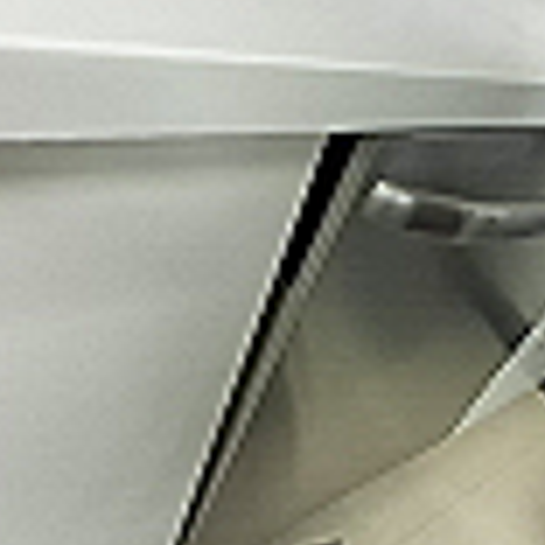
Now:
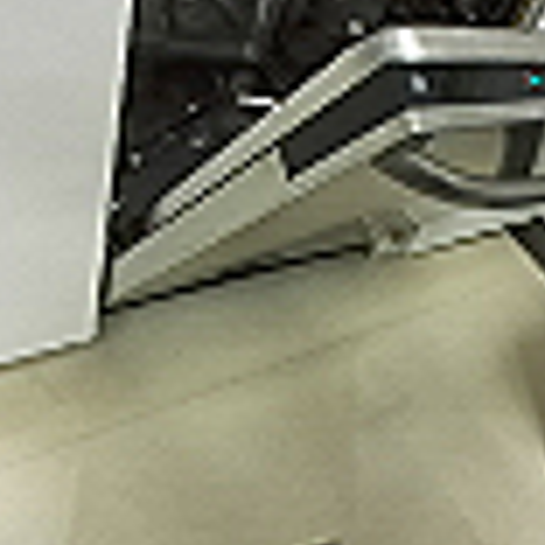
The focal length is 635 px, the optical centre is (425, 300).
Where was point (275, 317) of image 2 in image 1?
hidden
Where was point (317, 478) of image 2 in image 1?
out of view
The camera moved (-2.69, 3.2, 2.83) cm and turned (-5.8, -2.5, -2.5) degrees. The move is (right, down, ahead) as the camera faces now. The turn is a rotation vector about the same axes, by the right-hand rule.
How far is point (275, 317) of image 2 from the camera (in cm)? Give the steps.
Same point in image 1: hidden, so can't triangulate
Depth by eye ~ 122.2 cm
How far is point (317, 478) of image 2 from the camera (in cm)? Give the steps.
Same point in image 1: out of view, so can't triangulate
Depth by eye ~ 103.8 cm
